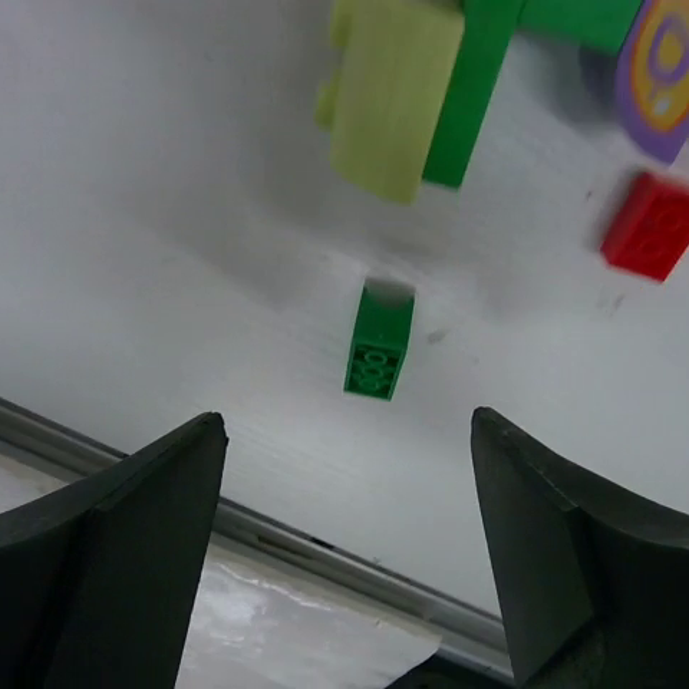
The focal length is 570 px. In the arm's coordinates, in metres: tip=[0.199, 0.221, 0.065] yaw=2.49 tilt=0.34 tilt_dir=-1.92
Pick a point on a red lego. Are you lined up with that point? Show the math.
Red lego: pixel (662, 216)
Where the gripper would land: (358, 370)
Offset right in the image ≈ 0.075 m
Offset up in the image ≈ 0.050 m
Image right, in the arm's axes = (cos(yaw), sin(yaw)) = (cos(2.49), sin(2.49)) = (-0.795, 0.606)
Image up, in the arm's axes = (-sin(yaw), cos(yaw)) = (-0.606, -0.795)
Move = offset right · image right + offset up · image up = 0.075 · (-0.795, 0.606) + 0.050 · (-0.606, -0.795) = (-0.090, 0.006) m
New position = tip + move = (0.199, 0.221) + (-0.090, 0.006) = (0.109, 0.227) m
Length of the move = √((-0.090)² + 0.006²) = 0.090 m
Lined up (within 0.02 m)? 0.090 ≥ 0.02, so no
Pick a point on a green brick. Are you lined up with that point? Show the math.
Green brick: pixel (388, 305)
Where the gripper would land: (358, 370)
Offset right in the image ≈ 0.007 m
Offset up in the image ≈ 0.018 m
Image right, in the arm's axes = (cos(yaw), sin(yaw)) = (cos(2.49), sin(2.49)) = (-0.795, 0.606)
Image up, in the arm's axes = (-sin(yaw), cos(yaw)) = (-0.606, -0.795)
Move = offset right · image right + offset up · image up = 0.007 · (-0.795, 0.606) + 0.018 · (-0.606, -0.795) = (-0.016, -0.010) m
New position = tip + move = (0.199, 0.221) + (-0.016, -0.010) = (0.183, 0.211) m
Length of the move = √((-0.016)² + (-0.010)²) = 0.019 m
Lined up (within 0.02 m)? 0.019 < 0.02, so yes
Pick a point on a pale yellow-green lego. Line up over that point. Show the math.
Pale yellow-green lego: pixel (379, 106)
Where the gripper would land: (358, 370)
Offset right in the image ≈ 0.009 m
Offset up in the image ≈ 0.079 m
Image right, in the arm's axes = (cos(yaw), sin(yaw)) = (cos(2.49), sin(2.49)) = (-0.795, 0.606)
Image up, in the arm's axes = (-sin(yaw), cos(yaw)) = (-0.606, -0.795)
Move = offset right · image right + offset up · image up = 0.009 · (-0.795, 0.606) + 0.079 · (-0.606, -0.795) = (-0.055, -0.057) m
New position = tip + move = (0.199, 0.221) + (-0.055, -0.057) = (0.144, 0.164) m
Length of the move = √((-0.055)² + (-0.057)²) = 0.079 m
Lined up to begin with (within 0.02 m)? 0.079 ≥ 0.02, so no
